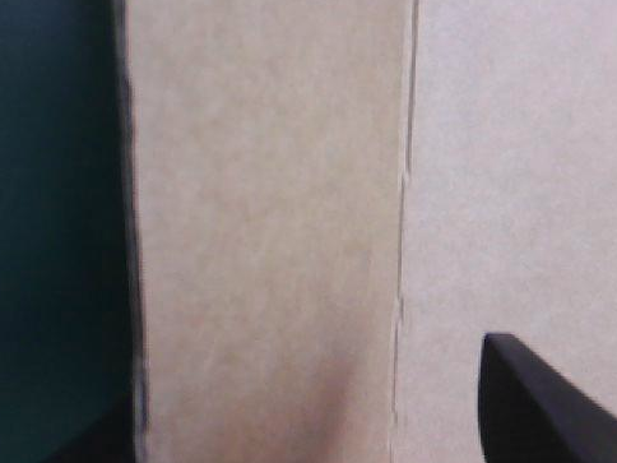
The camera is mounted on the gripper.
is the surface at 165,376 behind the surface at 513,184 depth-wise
no
